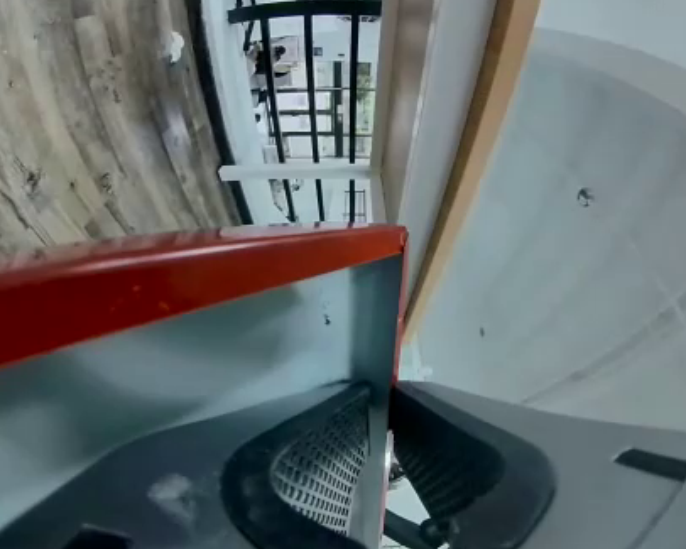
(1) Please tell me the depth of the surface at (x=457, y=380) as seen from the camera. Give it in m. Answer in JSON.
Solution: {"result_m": 5.010}
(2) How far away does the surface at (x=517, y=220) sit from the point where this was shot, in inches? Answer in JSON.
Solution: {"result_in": 152.0}
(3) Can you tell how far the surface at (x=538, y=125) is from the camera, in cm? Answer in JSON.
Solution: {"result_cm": 299.6}
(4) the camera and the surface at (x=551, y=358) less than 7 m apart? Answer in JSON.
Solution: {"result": true}
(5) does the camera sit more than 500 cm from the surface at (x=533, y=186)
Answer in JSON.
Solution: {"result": false}
